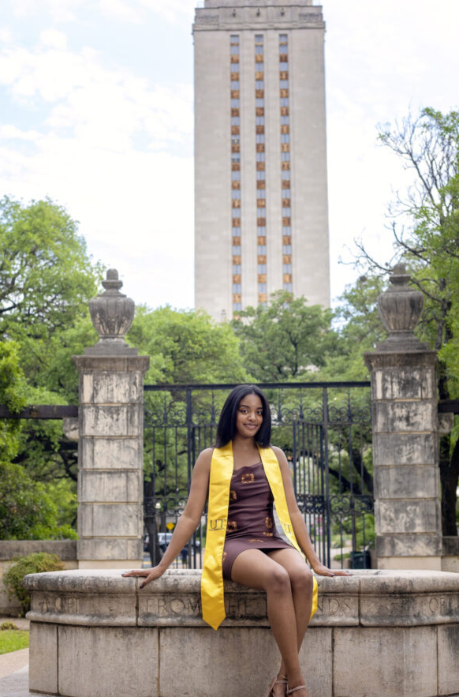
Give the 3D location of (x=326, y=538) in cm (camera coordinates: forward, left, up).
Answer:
(1217, -141, -278)

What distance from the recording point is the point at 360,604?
4832 millimetres

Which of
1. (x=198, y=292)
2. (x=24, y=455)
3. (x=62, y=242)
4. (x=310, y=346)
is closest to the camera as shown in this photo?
(x=24, y=455)

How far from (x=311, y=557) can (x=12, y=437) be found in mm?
9532

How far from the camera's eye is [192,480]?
5063 millimetres

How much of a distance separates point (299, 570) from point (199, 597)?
69 cm

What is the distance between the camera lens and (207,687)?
15.7 feet

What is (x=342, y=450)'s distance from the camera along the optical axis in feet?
67.1

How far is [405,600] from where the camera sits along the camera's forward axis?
4.84m

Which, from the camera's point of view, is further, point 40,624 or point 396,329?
point 396,329

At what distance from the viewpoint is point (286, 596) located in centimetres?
443

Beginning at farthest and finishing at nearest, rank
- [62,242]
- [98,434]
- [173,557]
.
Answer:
[62,242]
[98,434]
[173,557]

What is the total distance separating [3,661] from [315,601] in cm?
424

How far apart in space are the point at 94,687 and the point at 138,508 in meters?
5.90

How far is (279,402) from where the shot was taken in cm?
1107

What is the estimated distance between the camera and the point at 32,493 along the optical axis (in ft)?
44.0

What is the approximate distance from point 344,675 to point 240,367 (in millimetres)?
23533

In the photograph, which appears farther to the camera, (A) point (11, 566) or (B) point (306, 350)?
(B) point (306, 350)

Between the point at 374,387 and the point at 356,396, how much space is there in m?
10.1

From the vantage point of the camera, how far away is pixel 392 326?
11.1 meters

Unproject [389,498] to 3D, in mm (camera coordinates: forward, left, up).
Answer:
(10601, -2033, -1908)

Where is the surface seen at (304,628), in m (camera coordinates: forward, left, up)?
(4.51, -0.40, -1.52)

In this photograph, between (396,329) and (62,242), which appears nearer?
(396,329)
